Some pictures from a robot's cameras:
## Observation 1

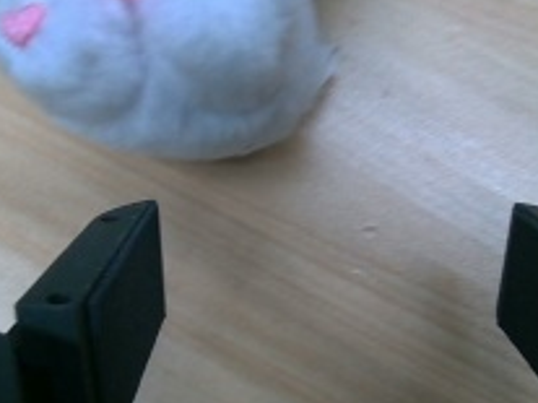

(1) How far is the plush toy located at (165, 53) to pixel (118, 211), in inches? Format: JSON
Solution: {"value_in": 1.0}
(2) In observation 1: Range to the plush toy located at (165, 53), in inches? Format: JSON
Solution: {"value_in": 3.3}
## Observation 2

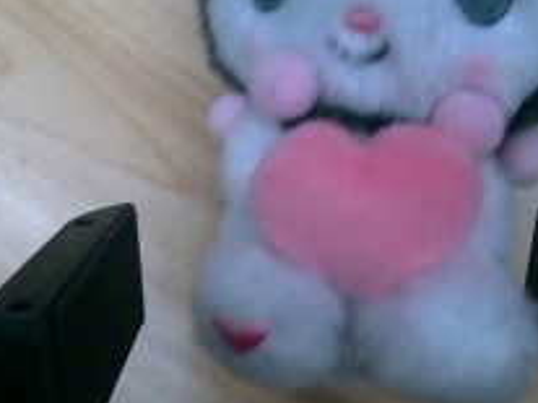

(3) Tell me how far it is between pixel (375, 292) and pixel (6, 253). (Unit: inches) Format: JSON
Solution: {"value_in": 3.4}
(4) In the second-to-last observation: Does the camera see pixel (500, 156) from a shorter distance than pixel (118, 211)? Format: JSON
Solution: {"value": false}
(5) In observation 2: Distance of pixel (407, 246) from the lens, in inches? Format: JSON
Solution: {"value_in": 3.2}
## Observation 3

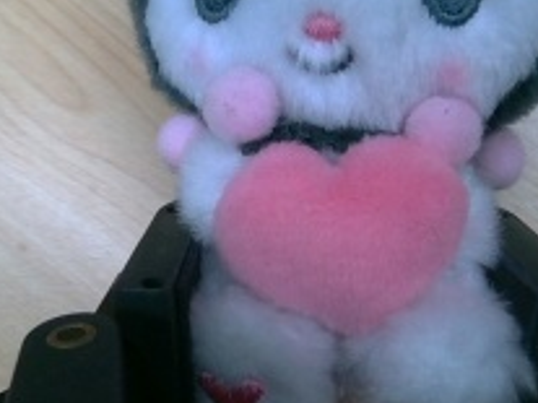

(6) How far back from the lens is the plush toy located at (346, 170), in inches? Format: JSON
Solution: {"value_in": 3.0}
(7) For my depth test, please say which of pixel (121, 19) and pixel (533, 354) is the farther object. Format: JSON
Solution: {"value": "pixel (121, 19)"}
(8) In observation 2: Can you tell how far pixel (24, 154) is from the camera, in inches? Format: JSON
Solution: {"value_in": 5.1}
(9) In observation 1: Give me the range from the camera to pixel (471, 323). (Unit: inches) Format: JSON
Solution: {"value_in": 4.5}
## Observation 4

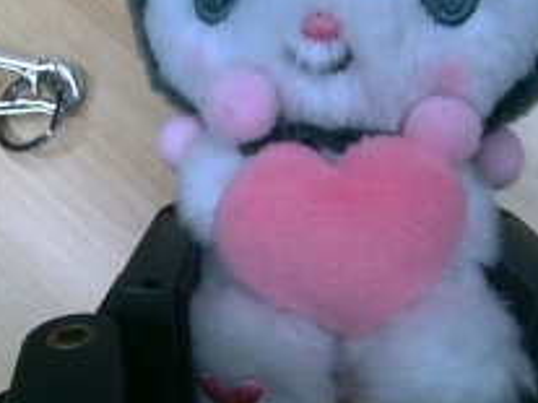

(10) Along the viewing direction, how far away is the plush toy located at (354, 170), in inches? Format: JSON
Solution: {"value_in": 2.9}
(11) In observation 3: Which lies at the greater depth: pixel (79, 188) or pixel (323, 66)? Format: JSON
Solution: {"value": "pixel (79, 188)"}
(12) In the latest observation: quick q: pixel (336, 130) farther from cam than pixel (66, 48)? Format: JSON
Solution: {"value": false}
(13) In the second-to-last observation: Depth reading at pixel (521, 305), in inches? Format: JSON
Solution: {"value_in": 3.1}
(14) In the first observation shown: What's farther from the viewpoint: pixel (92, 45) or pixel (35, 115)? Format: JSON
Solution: {"value": "pixel (35, 115)"}
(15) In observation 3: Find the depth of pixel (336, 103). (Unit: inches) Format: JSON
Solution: {"value_in": 3.1}
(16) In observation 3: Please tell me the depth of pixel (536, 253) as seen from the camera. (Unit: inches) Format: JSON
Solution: {"value_in": 3.3}
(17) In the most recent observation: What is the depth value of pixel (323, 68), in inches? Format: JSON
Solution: {"value_in": 3.0}
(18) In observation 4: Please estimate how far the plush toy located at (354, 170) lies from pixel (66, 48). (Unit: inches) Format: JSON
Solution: {"value_in": 6.5}
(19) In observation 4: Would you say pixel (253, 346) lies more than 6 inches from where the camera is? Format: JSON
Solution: {"value": false}
